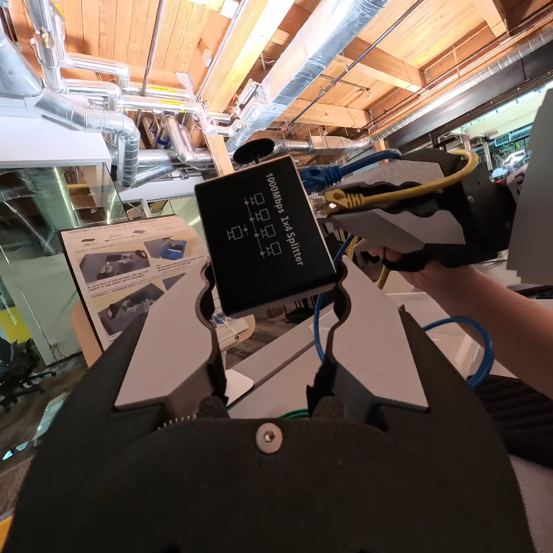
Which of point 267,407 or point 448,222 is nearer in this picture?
point 448,222

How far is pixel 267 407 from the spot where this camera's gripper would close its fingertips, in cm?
44.3

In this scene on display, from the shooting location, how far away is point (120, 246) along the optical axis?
54.6cm

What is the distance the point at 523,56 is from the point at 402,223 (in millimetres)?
6996

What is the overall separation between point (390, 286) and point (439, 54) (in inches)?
240.99

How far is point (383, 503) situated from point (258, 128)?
150.16 inches

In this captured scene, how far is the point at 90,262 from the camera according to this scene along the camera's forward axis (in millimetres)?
497

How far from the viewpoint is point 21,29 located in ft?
6.545

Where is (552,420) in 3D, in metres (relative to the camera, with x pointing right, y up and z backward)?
(0.328, -0.171, -0.276)

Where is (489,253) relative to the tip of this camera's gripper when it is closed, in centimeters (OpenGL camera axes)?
(15.6, 0.2, -1.6)

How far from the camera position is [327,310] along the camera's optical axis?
96.5 cm

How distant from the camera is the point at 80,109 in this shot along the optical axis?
2.122 m

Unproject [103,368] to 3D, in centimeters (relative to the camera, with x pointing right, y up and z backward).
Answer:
(-5.2, -2.7, -6.9)

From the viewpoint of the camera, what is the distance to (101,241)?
54.6 centimetres

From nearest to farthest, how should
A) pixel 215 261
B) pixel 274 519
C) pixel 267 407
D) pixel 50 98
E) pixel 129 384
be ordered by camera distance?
pixel 274 519
pixel 129 384
pixel 215 261
pixel 267 407
pixel 50 98

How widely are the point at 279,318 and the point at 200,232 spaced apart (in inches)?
102.47

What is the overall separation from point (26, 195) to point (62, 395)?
9.072 ft

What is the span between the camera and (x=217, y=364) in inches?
2.96

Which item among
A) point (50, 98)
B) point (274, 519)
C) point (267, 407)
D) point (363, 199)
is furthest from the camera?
point (50, 98)

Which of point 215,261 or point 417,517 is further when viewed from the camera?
point 215,261

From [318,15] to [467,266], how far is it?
290.2 centimetres

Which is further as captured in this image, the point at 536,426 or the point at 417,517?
the point at 536,426

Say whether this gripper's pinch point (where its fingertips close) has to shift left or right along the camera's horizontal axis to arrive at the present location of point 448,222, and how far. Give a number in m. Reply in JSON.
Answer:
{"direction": "right", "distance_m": 0.120}

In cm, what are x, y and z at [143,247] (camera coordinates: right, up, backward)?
(-32.3, 7.1, -56.4)

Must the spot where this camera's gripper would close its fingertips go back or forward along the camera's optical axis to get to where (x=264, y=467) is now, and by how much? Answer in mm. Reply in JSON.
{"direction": "back", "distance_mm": 107}

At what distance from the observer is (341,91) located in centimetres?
457.6

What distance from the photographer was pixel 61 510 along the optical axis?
0.044m
